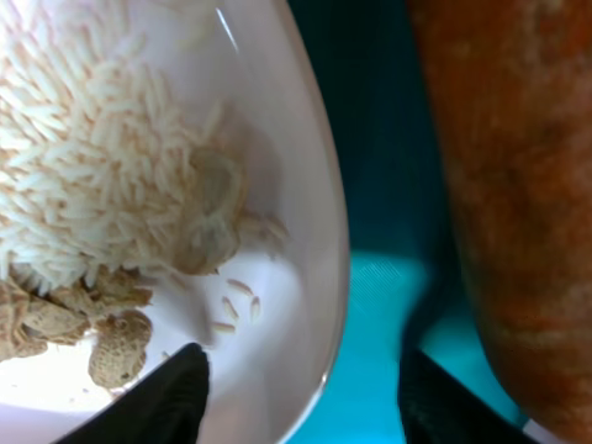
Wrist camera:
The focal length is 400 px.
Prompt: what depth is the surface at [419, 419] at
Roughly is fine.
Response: Roughly 8 cm.

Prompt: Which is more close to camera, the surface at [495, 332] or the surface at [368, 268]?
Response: The surface at [495, 332].

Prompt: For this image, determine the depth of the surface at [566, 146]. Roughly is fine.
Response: Roughly 5 cm.

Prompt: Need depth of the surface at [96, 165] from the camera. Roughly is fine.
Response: Roughly 7 cm.

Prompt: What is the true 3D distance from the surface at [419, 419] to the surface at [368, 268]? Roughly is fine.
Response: Roughly 3 cm.

